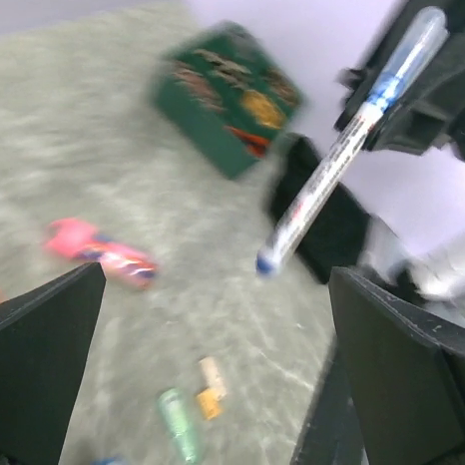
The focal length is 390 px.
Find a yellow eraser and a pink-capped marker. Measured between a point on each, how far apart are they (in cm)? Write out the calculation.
Yellow eraser: at (208, 400), depth: about 48.3 cm
Pink-capped marker: at (77, 239), depth: about 44.3 cm
Gap across the image: about 24.8 cm
Depth gap = 48.3 - 44.3 = 4.0 cm
Total distance = sqrt(gap across the image^2 + depth gap^2) = sqrt(24.8^2 + 4.0^2) = 25.1 cm
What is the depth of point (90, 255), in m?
0.451
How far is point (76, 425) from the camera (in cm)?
39.8
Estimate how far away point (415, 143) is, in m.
0.223
